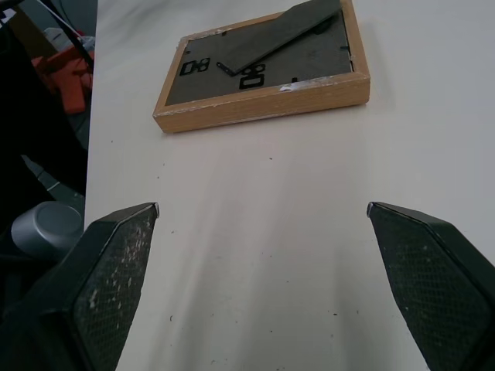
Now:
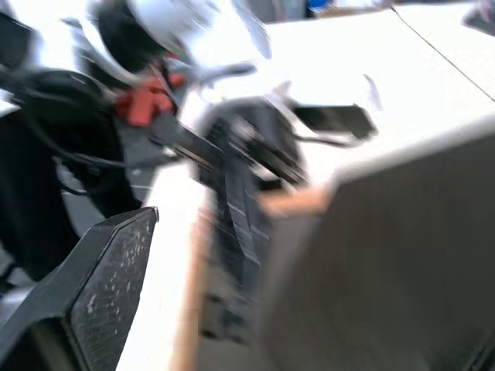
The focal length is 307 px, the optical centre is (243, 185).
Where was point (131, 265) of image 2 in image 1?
on the gripper
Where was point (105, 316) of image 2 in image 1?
on the gripper
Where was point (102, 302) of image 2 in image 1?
on the gripper
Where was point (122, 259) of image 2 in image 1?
on the gripper
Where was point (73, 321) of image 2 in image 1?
on the gripper
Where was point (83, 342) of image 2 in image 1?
on the gripper
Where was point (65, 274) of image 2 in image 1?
on the gripper
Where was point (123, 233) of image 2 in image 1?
on the gripper
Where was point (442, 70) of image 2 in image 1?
out of view
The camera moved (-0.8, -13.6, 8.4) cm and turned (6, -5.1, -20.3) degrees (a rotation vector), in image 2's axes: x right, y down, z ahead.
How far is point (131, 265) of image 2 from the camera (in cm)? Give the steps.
In image 1: it moves with the camera, so can't triangulate
Depth ~ 7.9 cm
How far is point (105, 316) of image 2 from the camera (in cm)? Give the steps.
In image 1: it moves with the camera, so can't triangulate
Depth ~ 6.3 cm
